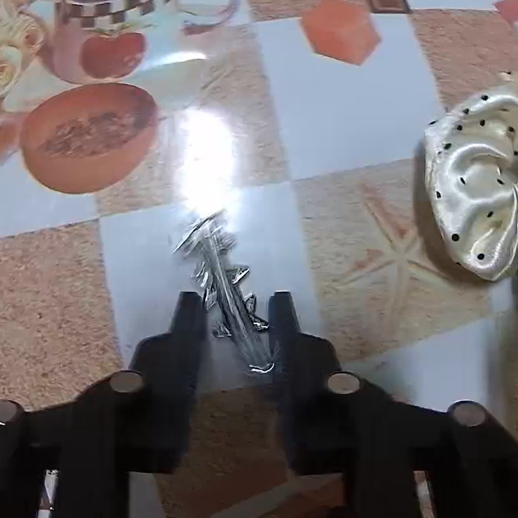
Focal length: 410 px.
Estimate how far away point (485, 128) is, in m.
0.118
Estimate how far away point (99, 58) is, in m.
0.147
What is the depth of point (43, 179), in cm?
13.8
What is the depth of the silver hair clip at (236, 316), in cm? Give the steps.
Actual span ≈ 5.4 cm
Endpoints: (197, 223), (261, 373)
Span in pixels = √((261 - 197)² + (373 - 223)²) = 163 px
Distance from the camera = focal length × actual span / span in pixels = 410 × 5.4 / 163 = 13.6 cm
